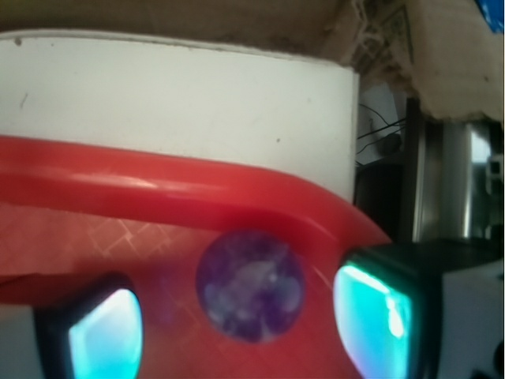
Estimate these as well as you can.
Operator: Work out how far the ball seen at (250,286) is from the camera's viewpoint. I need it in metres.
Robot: 0.057 m
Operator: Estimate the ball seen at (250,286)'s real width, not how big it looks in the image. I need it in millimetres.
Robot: 26 mm
